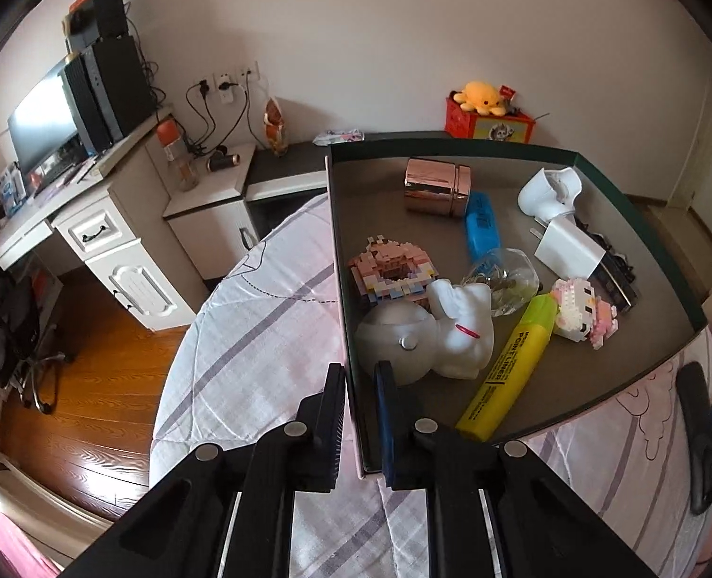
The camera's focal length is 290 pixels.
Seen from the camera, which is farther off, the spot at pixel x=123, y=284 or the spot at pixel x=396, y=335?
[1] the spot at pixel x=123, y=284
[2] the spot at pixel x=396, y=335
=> [1]
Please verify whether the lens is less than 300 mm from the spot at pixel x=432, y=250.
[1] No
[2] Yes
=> [2]
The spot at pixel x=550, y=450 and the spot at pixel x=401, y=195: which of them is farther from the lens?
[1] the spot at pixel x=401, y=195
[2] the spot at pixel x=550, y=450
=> [1]
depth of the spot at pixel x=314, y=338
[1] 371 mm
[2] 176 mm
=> [2]
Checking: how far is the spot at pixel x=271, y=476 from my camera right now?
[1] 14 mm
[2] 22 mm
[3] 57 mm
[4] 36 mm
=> [3]
